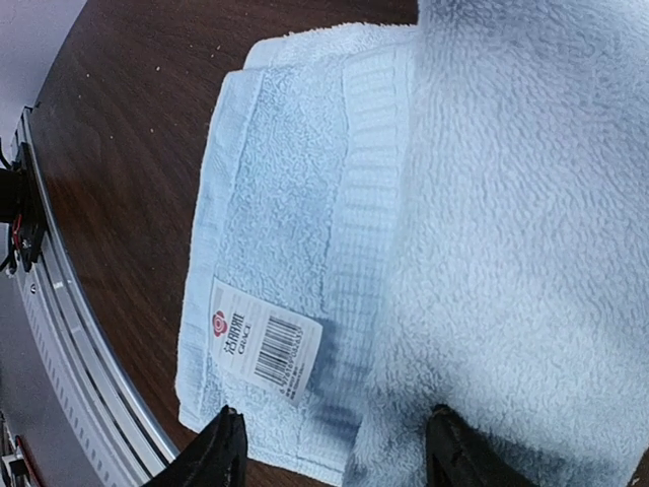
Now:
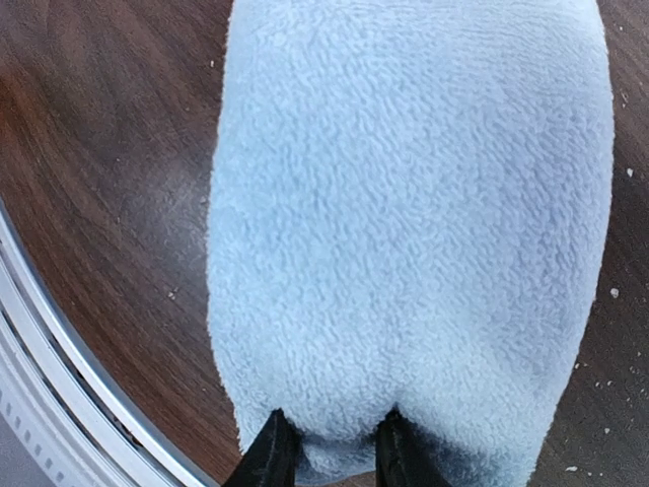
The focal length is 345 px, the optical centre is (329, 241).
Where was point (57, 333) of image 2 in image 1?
[121, 386]
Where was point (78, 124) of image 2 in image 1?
[128, 241]
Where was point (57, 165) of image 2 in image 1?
[117, 269]
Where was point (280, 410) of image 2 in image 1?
moved
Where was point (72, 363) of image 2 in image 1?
[131, 409]
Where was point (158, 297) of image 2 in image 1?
hidden
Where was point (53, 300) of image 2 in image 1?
[119, 363]
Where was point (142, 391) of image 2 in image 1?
[174, 429]
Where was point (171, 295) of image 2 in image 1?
hidden
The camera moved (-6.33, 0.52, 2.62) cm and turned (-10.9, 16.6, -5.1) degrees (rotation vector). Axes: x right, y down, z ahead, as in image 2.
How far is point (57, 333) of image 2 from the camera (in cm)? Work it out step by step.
Same point in image 1: (121, 386)
Lens distortion: too large to triangulate
Estimated depth ≈ 12.4 cm
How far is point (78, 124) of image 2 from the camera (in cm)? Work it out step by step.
Same point in image 1: (128, 241)
Lens distortion: too large to triangulate
Estimated depth ≈ 11.5 cm
